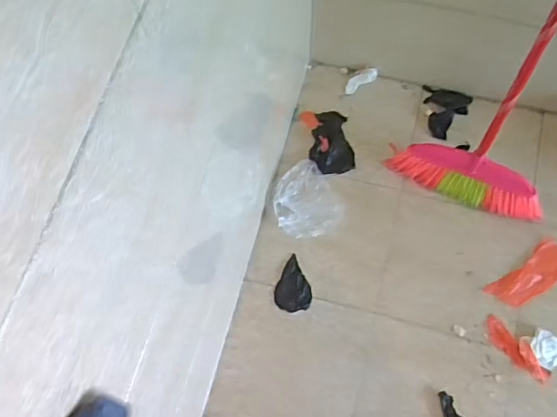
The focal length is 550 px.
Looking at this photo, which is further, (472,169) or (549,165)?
(549,165)

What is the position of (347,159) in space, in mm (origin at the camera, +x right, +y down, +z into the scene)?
(178, -127, 1398)

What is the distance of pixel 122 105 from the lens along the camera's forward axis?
426 millimetres

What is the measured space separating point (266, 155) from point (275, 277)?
32.8 centimetres

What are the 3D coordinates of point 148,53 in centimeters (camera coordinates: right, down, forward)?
(-10.8, -12.8, 45.1)

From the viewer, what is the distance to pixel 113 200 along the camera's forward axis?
0.449 m

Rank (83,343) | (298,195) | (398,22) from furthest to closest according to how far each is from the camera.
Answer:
(398,22)
(298,195)
(83,343)

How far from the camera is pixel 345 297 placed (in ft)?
3.997

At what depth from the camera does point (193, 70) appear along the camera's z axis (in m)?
0.568

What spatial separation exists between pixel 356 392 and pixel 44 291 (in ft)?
2.935

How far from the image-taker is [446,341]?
117.6cm

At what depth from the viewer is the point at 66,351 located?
16.76 inches

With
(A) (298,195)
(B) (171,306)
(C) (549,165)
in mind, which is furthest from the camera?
(C) (549,165)

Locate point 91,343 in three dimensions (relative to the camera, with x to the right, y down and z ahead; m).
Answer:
(-0.161, 0.116, 0.468)

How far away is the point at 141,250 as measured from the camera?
0.533 metres

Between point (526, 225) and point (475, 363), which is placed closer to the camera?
point (475, 363)

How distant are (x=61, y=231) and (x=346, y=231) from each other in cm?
96.2

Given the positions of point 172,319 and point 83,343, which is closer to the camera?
point 83,343

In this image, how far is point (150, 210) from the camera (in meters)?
0.537

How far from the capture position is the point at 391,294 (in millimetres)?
1225

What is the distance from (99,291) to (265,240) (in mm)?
835

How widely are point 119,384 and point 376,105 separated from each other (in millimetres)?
1165

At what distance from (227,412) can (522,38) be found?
44.97 inches
